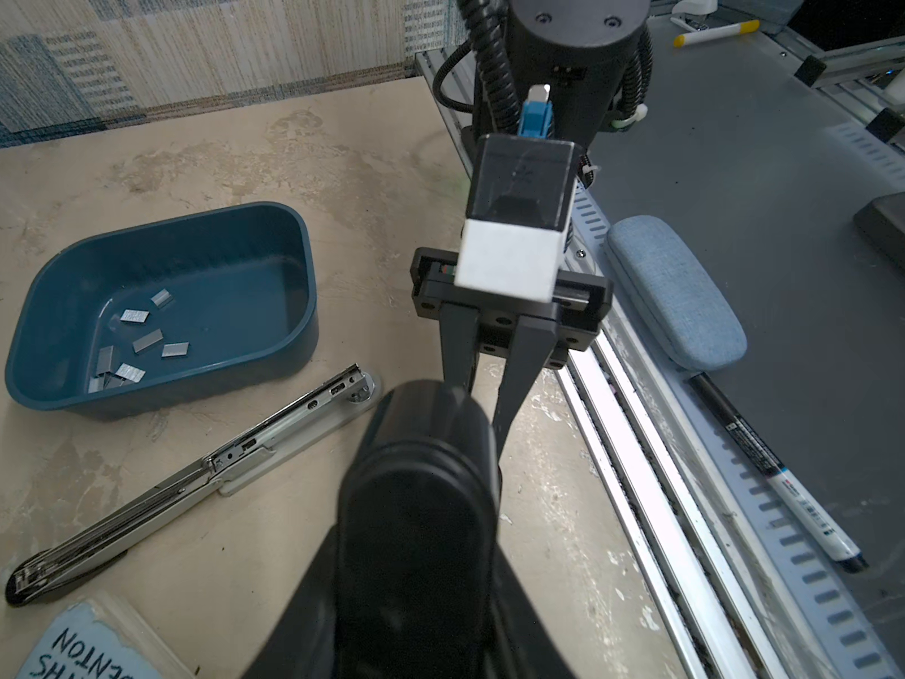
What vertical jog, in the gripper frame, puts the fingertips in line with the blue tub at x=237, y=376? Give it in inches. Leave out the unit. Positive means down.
3.5
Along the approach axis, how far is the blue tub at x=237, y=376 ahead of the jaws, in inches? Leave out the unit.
8.1
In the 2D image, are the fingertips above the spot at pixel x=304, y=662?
yes
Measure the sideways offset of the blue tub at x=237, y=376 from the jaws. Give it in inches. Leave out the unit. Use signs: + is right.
-5.4
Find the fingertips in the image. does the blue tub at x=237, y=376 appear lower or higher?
higher
